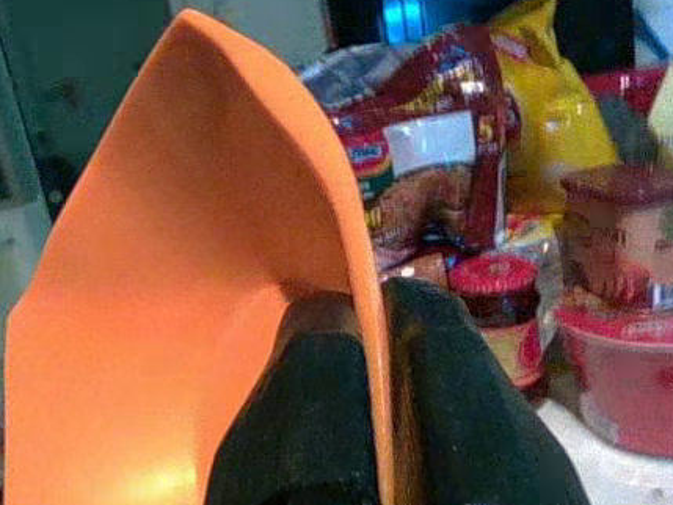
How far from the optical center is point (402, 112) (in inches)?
18.12

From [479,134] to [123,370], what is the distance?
13.87 inches

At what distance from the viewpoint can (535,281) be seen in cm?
45.7

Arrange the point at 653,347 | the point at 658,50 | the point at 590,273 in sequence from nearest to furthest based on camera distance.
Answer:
the point at 653,347 → the point at 590,273 → the point at 658,50

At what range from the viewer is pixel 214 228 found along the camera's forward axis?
146mm

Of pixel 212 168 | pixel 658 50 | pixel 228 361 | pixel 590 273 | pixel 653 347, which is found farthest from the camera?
pixel 658 50

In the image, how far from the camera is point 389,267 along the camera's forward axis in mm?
484

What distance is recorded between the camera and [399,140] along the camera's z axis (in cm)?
45.5

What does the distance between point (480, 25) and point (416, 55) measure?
0.195ft

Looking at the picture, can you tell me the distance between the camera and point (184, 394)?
167 millimetres

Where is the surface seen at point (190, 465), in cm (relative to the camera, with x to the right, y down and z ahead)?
(-3.7, 5.4, 16.3)

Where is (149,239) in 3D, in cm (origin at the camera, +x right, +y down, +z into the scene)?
(-4.6, -0.3, 15.6)

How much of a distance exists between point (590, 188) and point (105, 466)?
1.144 ft

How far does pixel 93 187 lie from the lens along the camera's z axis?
5.90 inches

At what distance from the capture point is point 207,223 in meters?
0.146

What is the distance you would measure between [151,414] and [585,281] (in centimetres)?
35.0

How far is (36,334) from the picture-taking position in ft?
0.556

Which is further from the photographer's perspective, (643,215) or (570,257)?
(570,257)

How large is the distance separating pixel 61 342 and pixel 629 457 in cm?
35.8

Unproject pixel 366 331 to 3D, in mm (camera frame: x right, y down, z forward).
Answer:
(4, 9, 75)

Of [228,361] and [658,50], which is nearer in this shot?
[228,361]

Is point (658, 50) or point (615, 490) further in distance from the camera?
point (658, 50)

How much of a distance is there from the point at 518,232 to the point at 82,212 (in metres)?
0.397
